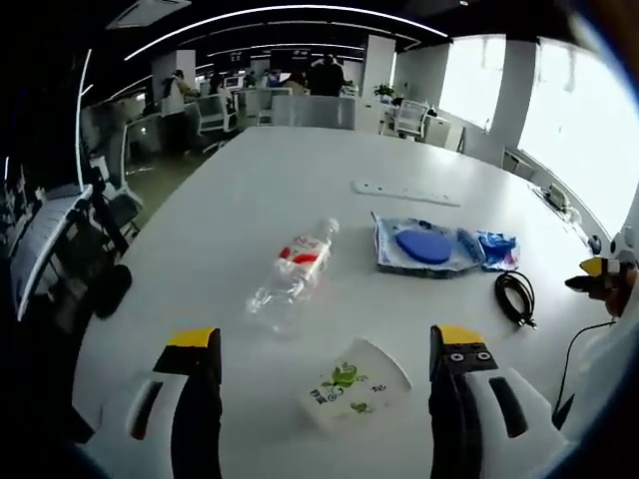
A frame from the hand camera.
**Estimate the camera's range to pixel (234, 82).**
Roughly 2.458 metres

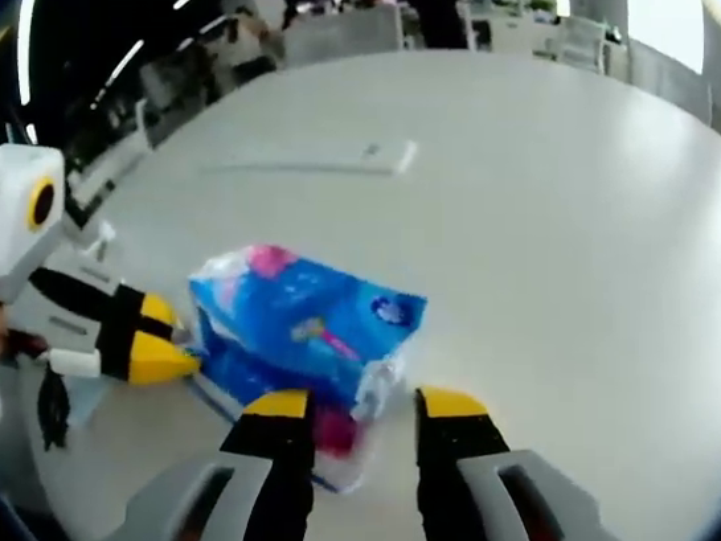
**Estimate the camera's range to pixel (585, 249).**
Roughly 0.144 metres

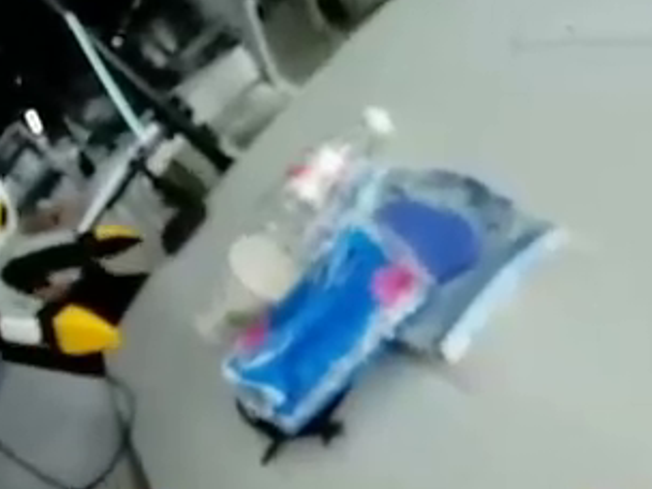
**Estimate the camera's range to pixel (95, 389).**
Roughly 0.538 metres

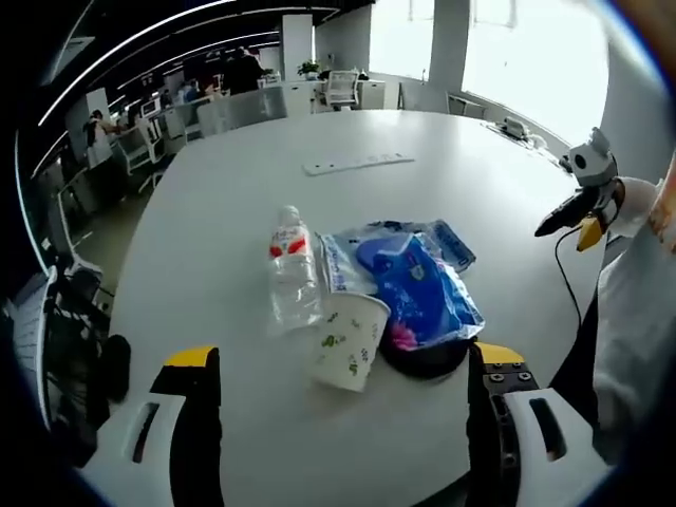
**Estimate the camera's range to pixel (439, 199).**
Roughly 0.423 metres

